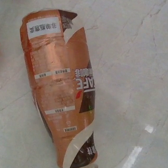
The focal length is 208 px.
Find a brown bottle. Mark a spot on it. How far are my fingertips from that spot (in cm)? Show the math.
Where the fingertips would meet: at (89, 150), depth ~ 9.3 cm
Brown bottle: at (62, 108), depth ~ 16.9 cm
Ahead = object depth - fingertip depth = 16.9 - 9.3 = 7.6 cm
Right of the fingertips ~ -2.2 cm
Down from the fingertips ~ -0.5 cm
Straight-line distance = sqrt(ahead**2 + right**2 + down**2) = sqrt(7.6**2 + (-2.2)**2 + (-0.5)**2) = 7.9 cm
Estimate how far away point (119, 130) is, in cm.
22.4
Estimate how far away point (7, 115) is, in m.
0.204
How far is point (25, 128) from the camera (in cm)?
20.5
